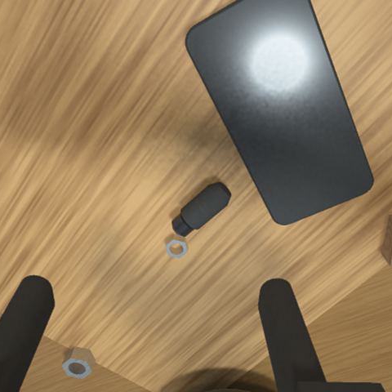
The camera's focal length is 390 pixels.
Input: Side of the phone with respect to the end effector: left or right?
Output: Right
Input: What's the horizontal offset of the plug from the tool tip in this view (centimeters)?
Output: Right by 2.4 centimetres
Input: How far apart are the jaw tips and the nut at (176, 251) (centimeters)?
Output: Around 15.2 centimetres
Input: In the wrist cam, what up/down offset separates the end effector's pointing axis from the phone (centimeters)?
Output: Up by 4.6 centimetres
